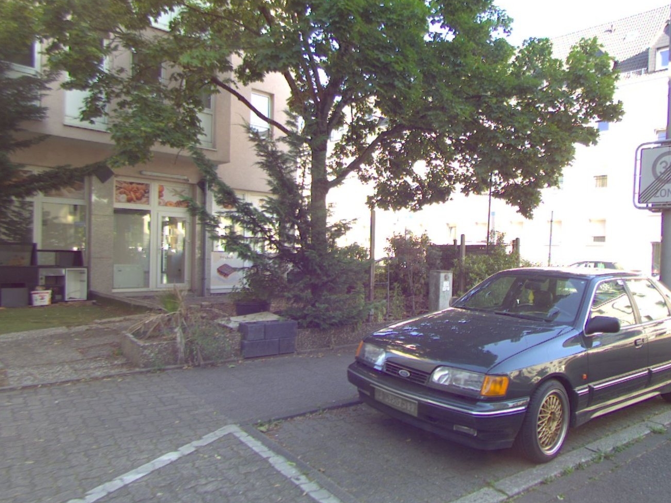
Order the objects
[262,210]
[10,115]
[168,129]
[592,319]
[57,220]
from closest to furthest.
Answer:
[592,319]
[262,210]
[168,129]
[10,115]
[57,220]

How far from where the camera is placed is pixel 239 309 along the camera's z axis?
7.77 m

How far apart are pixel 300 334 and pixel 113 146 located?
348cm

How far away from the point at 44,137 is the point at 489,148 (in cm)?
1007

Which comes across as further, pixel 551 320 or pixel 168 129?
pixel 168 129

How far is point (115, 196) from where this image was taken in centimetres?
1378

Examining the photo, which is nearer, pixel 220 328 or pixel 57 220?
pixel 220 328

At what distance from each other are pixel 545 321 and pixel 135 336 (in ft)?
15.5

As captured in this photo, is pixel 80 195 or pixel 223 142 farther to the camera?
pixel 223 142

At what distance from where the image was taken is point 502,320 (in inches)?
170

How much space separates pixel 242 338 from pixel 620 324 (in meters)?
4.26

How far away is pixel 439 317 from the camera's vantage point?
15.4ft

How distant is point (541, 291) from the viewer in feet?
15.8

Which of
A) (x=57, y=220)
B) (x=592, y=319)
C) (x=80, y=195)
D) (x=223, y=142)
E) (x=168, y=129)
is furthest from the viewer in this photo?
(x=57, y=220)

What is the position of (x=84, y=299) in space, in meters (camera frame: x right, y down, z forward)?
(-5.71, 1.07, 11.95)

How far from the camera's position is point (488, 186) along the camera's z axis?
1271 cm

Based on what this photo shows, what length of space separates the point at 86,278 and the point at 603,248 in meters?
26.6

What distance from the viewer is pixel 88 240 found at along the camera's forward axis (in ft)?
43.6

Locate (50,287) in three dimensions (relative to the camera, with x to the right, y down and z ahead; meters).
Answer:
(-6.28, 0.78, 11.64)

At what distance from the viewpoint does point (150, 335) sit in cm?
640

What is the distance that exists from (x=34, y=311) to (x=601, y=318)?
395 inches

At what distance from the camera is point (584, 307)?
14.3 feet

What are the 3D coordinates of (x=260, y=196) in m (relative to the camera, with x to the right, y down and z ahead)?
(-1.13, -0.79, 7.83)
